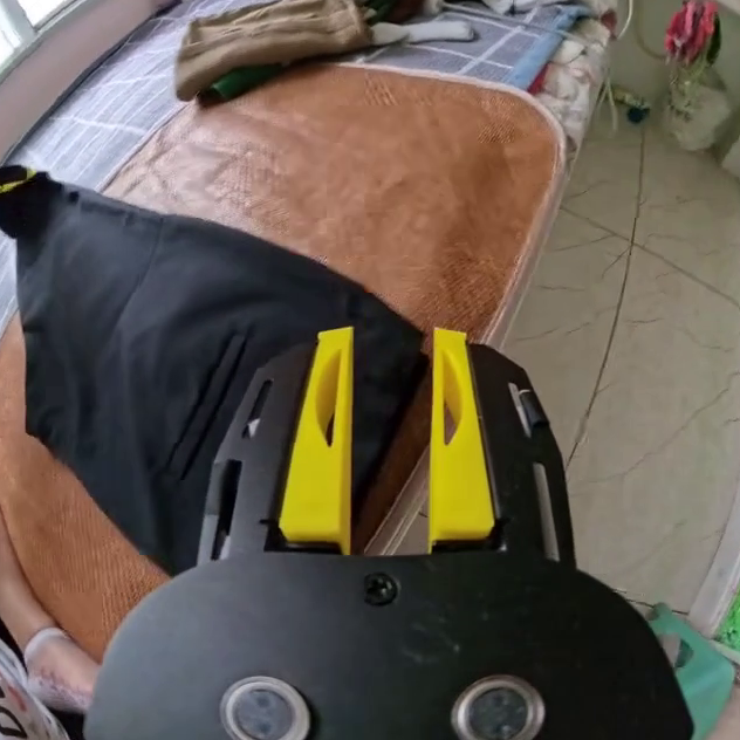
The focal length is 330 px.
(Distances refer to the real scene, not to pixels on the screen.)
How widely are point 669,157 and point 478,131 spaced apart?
4.026 feet

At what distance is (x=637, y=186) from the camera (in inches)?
28.57

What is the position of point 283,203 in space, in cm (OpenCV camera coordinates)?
(-8.7, -15.9, 28.9)

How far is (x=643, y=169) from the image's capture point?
739 millimetres

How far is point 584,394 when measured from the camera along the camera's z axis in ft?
2.035

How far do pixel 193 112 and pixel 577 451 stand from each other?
953 millimetres

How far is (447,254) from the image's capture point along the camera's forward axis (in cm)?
24.4

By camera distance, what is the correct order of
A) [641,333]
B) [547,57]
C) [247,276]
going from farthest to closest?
[641,333] → [547,57] → [247,276]

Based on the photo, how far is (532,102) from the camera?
0.884ft

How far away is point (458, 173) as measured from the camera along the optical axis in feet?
0.867

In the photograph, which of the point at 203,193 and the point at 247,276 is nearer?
the point at 247,276

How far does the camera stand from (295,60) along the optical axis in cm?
37.3

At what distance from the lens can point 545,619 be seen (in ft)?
0.132

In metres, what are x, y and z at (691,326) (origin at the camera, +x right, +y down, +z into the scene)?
(0.838, -0.096, 0.595)

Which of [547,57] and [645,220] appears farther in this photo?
[645,220]

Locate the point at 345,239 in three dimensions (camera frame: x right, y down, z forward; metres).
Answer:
(-0.022, -0.109, 0.263)

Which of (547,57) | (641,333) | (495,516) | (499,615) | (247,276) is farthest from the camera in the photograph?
(641,333)

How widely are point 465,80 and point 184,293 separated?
0.408m

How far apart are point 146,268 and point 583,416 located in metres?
0.777

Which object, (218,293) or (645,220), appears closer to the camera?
(218,293)

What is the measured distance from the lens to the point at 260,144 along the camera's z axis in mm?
327

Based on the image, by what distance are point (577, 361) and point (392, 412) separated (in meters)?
0.632

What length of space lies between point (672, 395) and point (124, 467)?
38.07 inches
